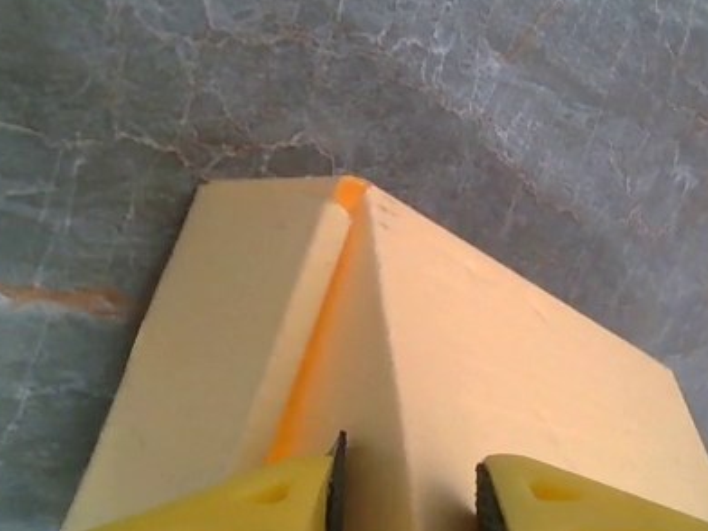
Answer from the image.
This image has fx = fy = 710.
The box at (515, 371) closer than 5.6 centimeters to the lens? No.
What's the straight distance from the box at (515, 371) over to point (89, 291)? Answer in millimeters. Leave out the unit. 79
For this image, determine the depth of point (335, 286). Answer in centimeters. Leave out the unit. 11.1
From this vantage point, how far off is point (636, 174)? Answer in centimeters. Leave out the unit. 24.7
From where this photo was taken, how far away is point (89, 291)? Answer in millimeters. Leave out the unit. 135
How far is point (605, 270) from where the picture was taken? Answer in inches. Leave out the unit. 10.5
